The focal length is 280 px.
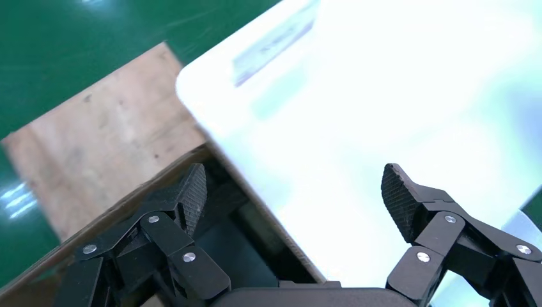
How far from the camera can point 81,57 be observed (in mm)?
453

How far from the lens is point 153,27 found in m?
0.469

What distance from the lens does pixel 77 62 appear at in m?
0.452

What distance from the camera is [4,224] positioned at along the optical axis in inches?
16.27
